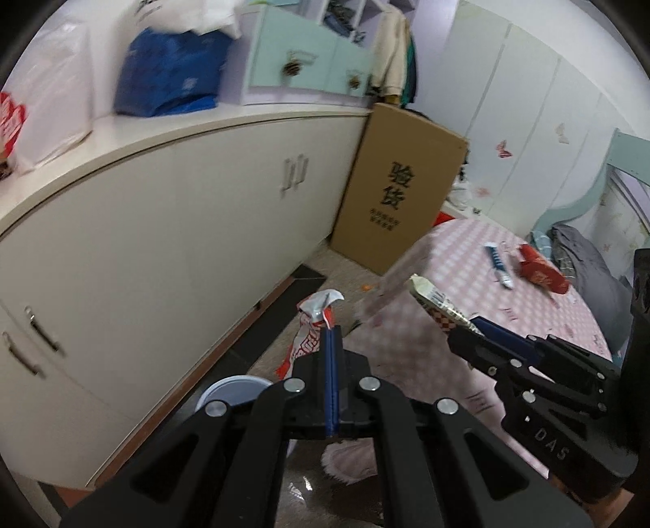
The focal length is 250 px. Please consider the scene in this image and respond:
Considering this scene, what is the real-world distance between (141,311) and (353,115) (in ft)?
3.081

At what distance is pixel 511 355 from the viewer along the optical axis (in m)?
0.103

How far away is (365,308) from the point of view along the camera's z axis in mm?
538

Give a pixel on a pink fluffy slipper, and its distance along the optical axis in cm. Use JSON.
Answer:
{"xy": [354, 459], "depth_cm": 30.8}

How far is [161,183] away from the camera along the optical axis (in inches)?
12.95

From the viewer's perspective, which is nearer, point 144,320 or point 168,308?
point 144,320

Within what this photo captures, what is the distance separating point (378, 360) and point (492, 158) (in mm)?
1658

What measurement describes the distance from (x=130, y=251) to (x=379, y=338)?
0.423 metres

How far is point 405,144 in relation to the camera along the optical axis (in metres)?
0.924

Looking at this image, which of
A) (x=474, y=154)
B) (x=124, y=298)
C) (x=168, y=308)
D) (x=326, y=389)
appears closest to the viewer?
(x=326, y=389)

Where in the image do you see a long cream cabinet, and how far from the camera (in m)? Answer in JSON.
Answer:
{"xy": [163, 244], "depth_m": 0.398}

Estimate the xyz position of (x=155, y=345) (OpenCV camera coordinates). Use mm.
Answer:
(-417, 179, 484)

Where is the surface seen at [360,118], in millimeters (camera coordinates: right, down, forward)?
(143, -643, 905)

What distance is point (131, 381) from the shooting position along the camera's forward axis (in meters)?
0.431

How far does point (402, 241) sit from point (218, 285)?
2.898ft

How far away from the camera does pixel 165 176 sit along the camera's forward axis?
0.330 m

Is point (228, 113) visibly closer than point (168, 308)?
Yes

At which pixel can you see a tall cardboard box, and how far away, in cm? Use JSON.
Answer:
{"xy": [402, 195], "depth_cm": 106.0}

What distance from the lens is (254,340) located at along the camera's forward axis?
91.8 centimetres

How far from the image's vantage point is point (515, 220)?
1.404 metres
